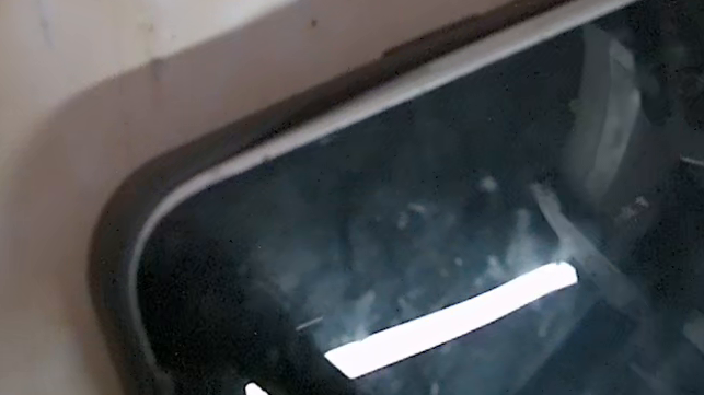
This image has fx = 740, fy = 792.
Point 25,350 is 0.0 centimeters above the table.
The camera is 9.3 centimeters above the table.
